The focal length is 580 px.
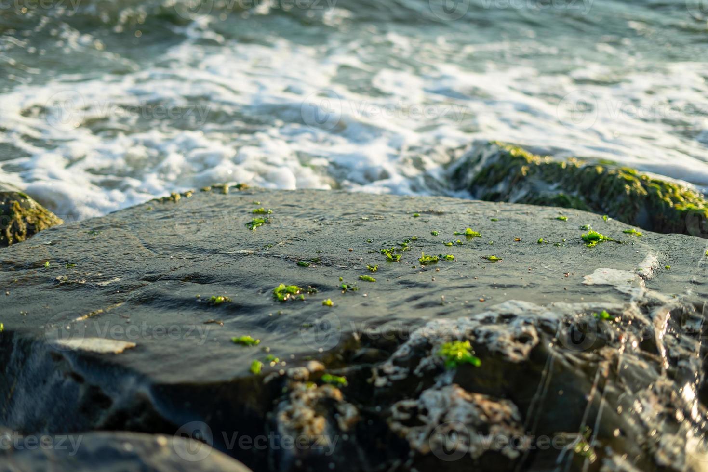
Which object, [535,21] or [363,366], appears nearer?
[363,366]

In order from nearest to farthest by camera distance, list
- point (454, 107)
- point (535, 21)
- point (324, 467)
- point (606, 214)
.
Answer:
point (324, 467) < point (606, 214) < point (454, 107) < point (535, 21)

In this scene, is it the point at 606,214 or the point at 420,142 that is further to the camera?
the point at 420,142

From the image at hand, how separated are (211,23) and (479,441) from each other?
11723 millimetres

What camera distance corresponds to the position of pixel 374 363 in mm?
2477

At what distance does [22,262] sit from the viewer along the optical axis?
3.62 metres

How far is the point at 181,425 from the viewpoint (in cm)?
223

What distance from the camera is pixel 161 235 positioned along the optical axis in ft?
13.3

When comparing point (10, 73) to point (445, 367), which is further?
point (10, 73)

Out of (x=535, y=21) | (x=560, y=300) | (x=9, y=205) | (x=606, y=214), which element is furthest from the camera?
(x=535, y=21)

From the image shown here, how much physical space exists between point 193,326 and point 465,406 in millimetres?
1327

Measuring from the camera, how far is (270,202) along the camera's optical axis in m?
4.71

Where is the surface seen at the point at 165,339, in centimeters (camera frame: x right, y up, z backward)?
(-86, -47, -263)

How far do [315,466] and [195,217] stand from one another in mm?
2711

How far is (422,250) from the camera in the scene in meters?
3.56

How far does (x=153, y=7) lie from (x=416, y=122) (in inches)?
276

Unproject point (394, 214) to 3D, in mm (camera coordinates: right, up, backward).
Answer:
(309, 165, -4355)

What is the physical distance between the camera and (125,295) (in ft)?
10.3

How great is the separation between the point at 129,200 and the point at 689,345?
502cm

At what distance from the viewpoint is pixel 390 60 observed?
10.9 metres

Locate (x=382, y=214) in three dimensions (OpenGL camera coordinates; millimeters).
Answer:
(218, 161, -4348)

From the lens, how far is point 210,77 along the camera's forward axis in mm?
9461

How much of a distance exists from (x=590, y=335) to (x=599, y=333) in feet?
0.17
